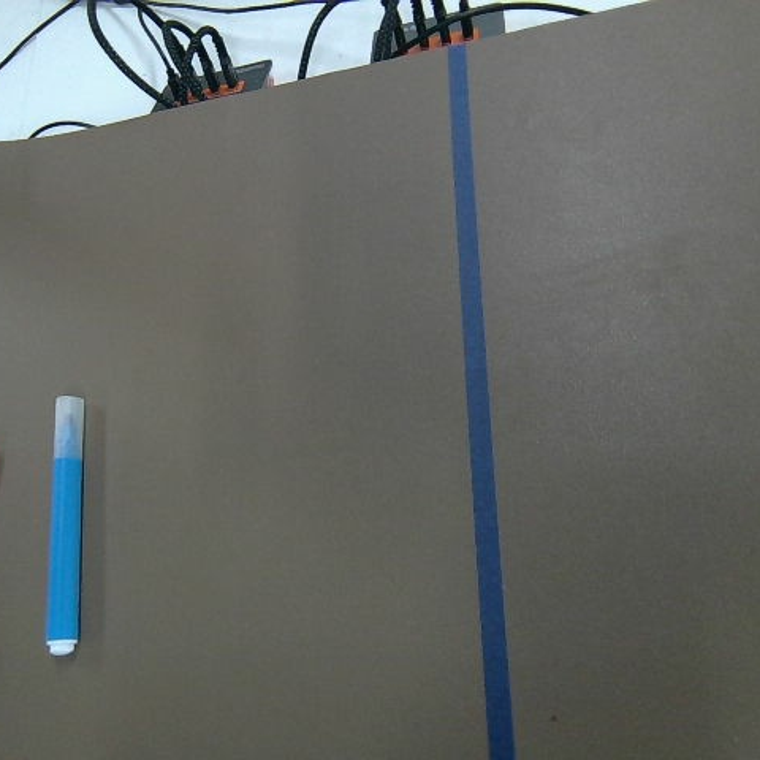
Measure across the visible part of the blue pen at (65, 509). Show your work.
Physical span ≈ 13.4 cm
Opposite edges: (61, 654), (69, 397)
Span in the image = √((69 − 61)² + (654 − 397)²) = 257 px
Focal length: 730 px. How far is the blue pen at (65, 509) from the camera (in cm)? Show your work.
Distance = focal length × physical span / span in the image = 730 × 13.4 / 257 = 38.1 cm
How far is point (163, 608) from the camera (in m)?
0.358
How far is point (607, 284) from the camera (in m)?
0.340
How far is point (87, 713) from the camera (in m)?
0.352
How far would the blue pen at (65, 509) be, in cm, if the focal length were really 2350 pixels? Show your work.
Distance = focal length × physical span / span in the image = 2350 × 13.4 / 257 = 122.5 cm
